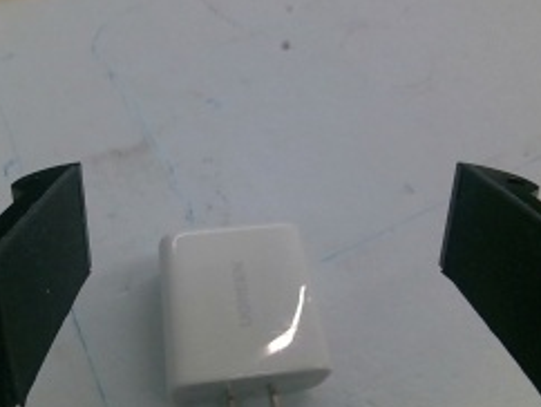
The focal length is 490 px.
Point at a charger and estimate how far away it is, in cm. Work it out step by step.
Pixel: (244, 338)
Opposite edges: (166, 342), (320, 331)
Size in pixels = sqrt((320 - 166)^2 + (342 - 331)^2) = 154 px
True size: about 4.2 cm
Depth = focal length * true size / size in pixels = 490 * 4.2 / 154 = 13.4 cm
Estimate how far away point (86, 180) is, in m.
0.194
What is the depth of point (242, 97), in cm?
22.7
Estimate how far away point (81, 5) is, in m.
0.262
